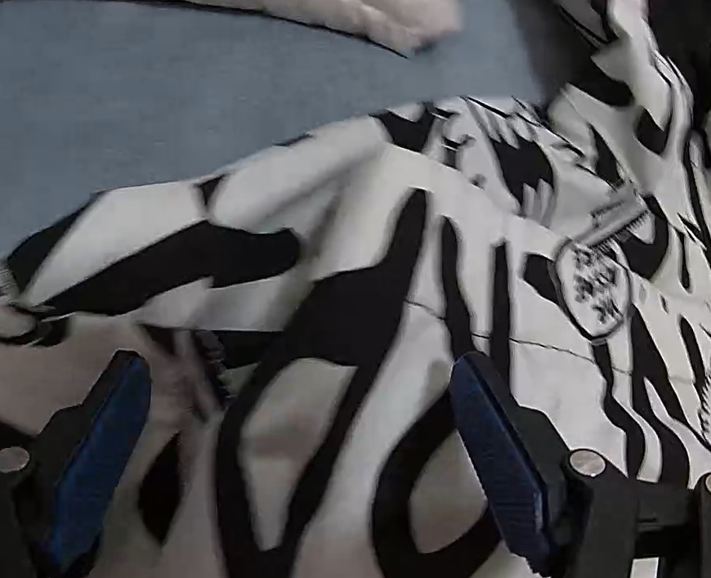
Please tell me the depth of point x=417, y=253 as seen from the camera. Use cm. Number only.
13.0

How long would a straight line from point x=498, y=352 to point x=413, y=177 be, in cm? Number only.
5.6

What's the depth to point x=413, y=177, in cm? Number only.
14.5

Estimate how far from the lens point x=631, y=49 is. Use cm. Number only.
19.5

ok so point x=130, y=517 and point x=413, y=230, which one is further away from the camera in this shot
point x=413, y=230

